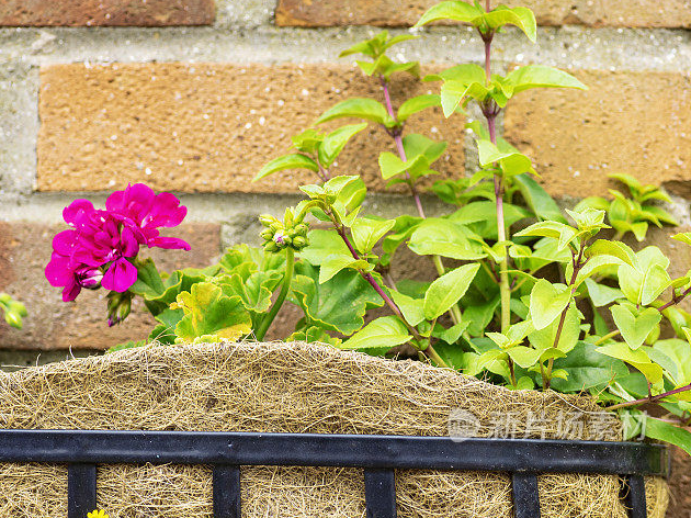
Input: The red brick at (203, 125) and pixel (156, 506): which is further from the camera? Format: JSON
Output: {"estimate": "red brick at (203, 125)"}
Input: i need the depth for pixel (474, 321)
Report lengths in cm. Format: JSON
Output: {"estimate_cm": 57}
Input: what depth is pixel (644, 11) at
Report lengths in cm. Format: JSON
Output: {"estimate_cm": 63}
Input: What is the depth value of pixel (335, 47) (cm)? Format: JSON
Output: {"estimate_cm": 63}
